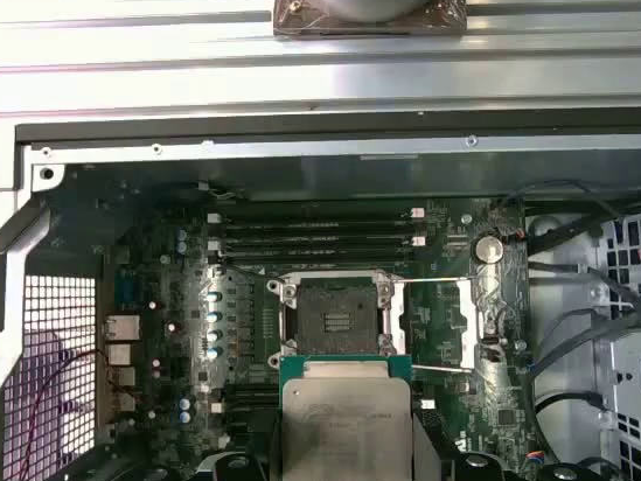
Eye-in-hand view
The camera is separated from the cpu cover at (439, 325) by 34.1 cm.
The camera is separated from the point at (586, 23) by 38.5 cm.
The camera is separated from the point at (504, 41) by 38.5 cm.
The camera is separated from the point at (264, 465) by 11.6 cm.
